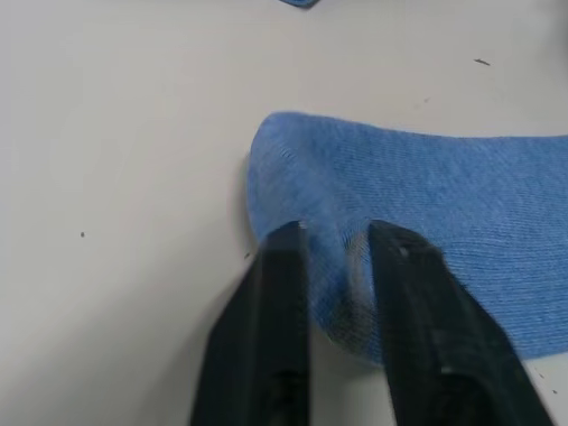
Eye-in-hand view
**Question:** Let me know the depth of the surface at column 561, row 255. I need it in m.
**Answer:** About 0.135 m.

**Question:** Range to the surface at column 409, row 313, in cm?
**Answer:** I'd estimate 6.9 cm.

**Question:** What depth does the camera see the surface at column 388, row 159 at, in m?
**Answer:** 0.138 m from the camera.

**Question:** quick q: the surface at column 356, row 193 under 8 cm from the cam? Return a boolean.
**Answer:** false

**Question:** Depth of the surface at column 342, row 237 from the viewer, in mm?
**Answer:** Looks like 109 mm.

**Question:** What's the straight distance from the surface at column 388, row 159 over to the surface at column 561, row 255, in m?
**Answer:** I'd say 0.061 m.

